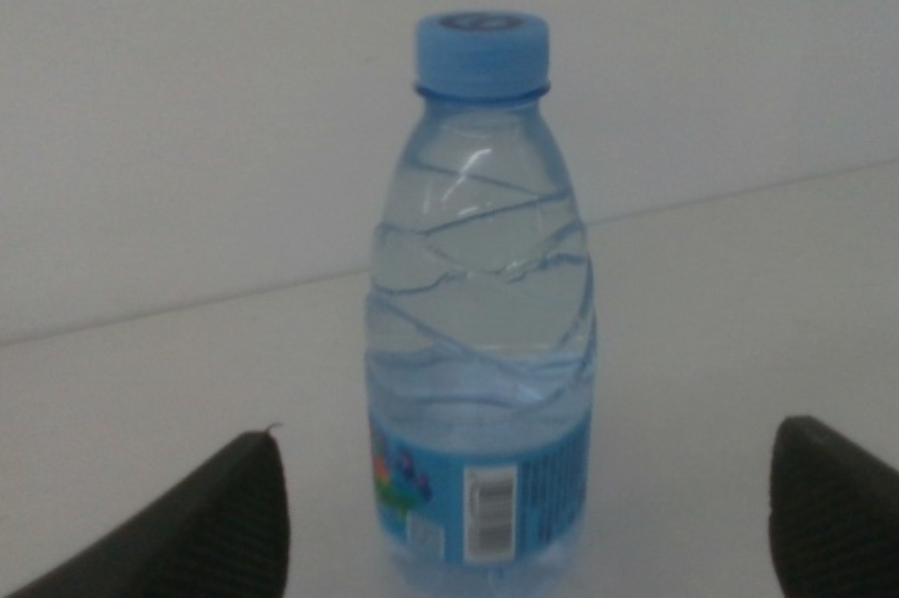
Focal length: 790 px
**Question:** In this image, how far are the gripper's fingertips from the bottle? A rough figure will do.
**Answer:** ~0.08 m

